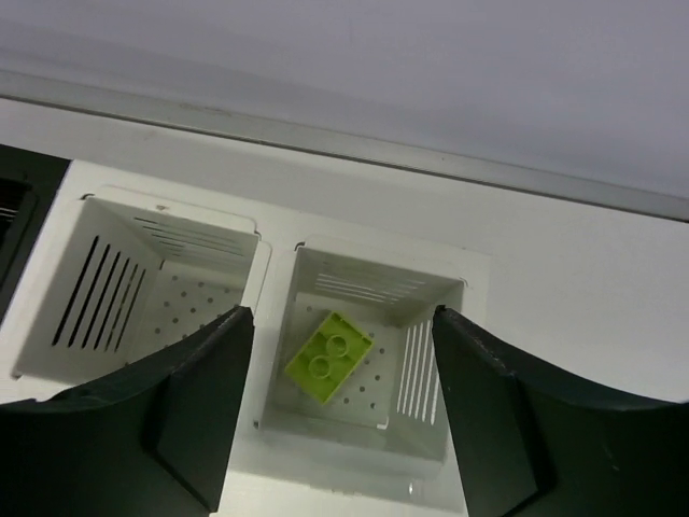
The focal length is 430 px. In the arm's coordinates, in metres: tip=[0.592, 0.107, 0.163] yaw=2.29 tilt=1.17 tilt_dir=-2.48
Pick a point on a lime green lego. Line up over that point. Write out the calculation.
Lime green lego: pixel (336, 349)
Spot straight below the gripper: (317, 347)
Error right in the image ~ 0.011 m
Error up in the image ~ -0.001 m
Image right, in the arm's axes = (cos(yaw), sin(yaw)) = (cos(2.29), sin(2.29)) = (-0.659, 0.752)
Image up, in the arm's axes = (-sin(yaw), cos(yaw)) = (-0.752, -0.659)
Move = error right * image right + error up * image up = 0.011 * (-0.659, 0.752) + (-0.001) * (-0.752, -0.659) = (-0.006, 0.009) m
Target = tip + move = (0.592, 0.107) + (-0.006, 0.009) = (0.586, 0.116) m
Length of the move = sqrt((-0.006)**2 + 0.009**2) = 0.011 m
Lined up already (within 0.02 m)? 0.011 < 0.02, so yes
